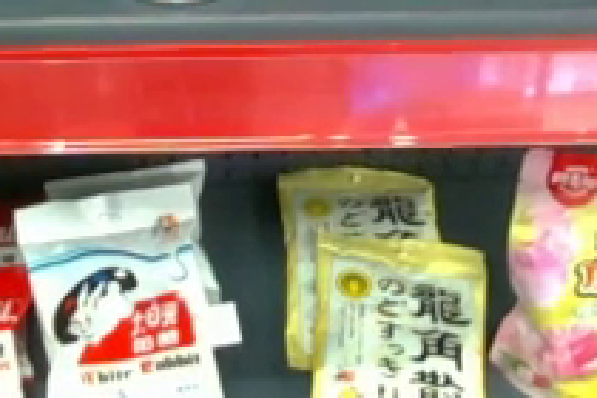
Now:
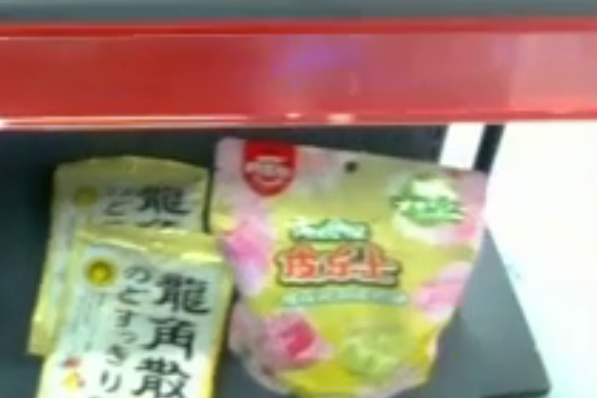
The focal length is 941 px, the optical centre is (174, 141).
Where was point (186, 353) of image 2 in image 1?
[456, 365]
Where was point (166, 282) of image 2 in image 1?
[420, 294]
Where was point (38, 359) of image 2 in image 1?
[301, 372]
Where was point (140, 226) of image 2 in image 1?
[380, 237]
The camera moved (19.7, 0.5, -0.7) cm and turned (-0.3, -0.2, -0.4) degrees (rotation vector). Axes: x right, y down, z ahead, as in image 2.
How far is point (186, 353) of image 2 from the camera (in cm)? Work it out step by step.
Match in image 1: (456, 365)
Lens distortion: small
Corrected for the turn = (456, 365) rotated by (0.3, 0.2, 0.4) degrees = (458, 362)
Parallax in x = 458 - 186 = 272 px
Pixels from centre = 458 - 174 = 284 px
Depth = (focal length · move right - pixels from centre · move ahead) / parallax = (941 · 19.7 - 284 · (-0.7)) / 272 = (18537.7 - (-198.8)) / 272 = 18736.5 / 272 = 68.9 cm
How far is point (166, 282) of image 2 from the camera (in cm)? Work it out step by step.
Match in image 1: (420, 294)
Lens distortion: small
Corrected for the turn = (420, 294) rotated by (0.3, 0.2, 0.4) degrees = (422, 291)
Parallax in x = 422 - 166 = 256 px
Pixels from centre = 422 - 174 = 248 px
Depth = (focal length · move right - pixels from centre · move ahead) / parallax = (941 · 19.7 - 248 · (-0.7)) / 256 = (18537.7 - (-173.6)) / 256 = 18711.3 / 256 = 73.1 cm
